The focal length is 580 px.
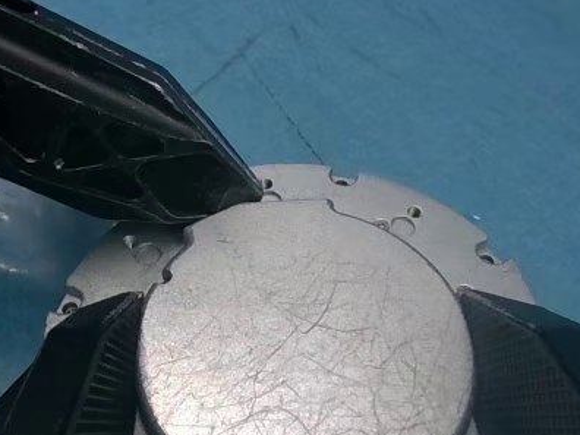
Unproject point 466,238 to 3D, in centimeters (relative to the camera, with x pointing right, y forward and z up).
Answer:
(3.5, 12.1, -0.4)

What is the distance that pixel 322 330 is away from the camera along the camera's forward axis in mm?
96

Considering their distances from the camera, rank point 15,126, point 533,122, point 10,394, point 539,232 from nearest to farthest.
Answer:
point 10,394 → point 15,126 → point 539,232 → point 533,122

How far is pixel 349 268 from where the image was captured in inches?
4.13

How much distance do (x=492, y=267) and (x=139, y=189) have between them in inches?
2.73

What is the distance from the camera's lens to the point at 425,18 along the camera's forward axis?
24.7 centimetres

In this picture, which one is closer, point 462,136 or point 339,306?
point 339,306

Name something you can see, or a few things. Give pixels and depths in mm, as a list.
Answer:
- scratched round silver motor housing (306, 377): 91 mm

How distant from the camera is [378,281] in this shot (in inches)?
4.09

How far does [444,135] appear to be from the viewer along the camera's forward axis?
0.677 ft

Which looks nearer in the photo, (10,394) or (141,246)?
(10,394)

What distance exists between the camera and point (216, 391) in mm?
88

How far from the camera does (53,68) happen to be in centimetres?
9.1

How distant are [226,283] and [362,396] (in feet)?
0.097

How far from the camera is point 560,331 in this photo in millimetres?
83

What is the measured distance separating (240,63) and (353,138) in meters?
0.051

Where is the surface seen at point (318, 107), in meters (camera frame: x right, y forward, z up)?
(0.010, 0.207, 0.038)

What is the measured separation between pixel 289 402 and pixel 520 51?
0.201 meters
